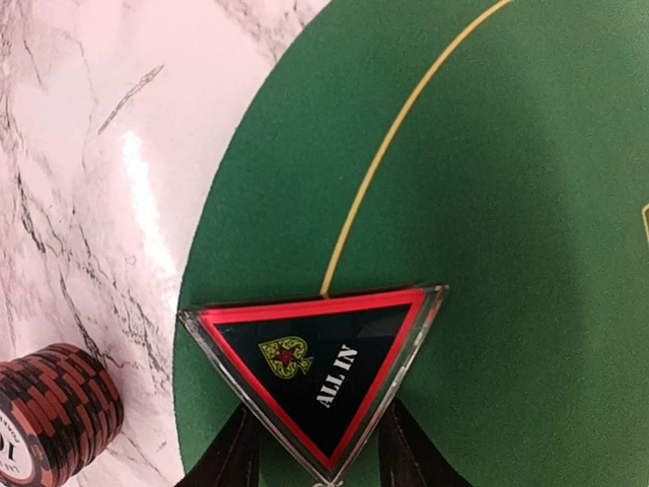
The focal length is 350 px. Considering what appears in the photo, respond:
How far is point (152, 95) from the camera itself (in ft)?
0.296

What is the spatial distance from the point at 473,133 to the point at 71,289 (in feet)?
0.435

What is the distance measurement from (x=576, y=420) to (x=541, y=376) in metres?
0.036

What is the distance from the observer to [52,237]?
9.1 cm

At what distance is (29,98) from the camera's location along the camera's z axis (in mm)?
88

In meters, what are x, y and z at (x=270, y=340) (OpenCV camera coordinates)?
(-0.012, 0.025, 0.086)

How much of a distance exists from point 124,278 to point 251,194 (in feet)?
0.151

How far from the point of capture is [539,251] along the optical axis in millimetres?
95

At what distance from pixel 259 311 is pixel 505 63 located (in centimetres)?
10.7

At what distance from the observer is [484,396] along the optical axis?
0.097m

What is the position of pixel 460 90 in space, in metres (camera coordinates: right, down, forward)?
(0.043, -0.045, 0.092)

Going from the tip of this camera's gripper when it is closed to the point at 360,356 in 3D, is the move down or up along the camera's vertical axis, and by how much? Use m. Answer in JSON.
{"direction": "up", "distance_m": 0.022}

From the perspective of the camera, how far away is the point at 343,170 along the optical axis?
3.61 inches

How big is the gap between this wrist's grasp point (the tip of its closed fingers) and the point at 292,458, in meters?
0.018

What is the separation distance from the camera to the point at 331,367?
0.287 ft

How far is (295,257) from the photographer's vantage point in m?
0.092

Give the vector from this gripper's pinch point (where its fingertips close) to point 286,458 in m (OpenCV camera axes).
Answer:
(-0.010, 0.016, 0.001)

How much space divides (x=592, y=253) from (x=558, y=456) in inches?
3.31

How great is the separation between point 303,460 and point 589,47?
0.592 ft

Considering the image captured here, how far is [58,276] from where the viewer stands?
0.299ft

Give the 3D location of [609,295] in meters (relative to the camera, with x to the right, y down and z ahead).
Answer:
(0.110, 0.020, 0.098)

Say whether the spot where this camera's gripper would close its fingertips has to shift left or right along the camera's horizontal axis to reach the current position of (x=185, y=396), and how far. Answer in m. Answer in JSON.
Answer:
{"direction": "left", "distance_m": 0.040}
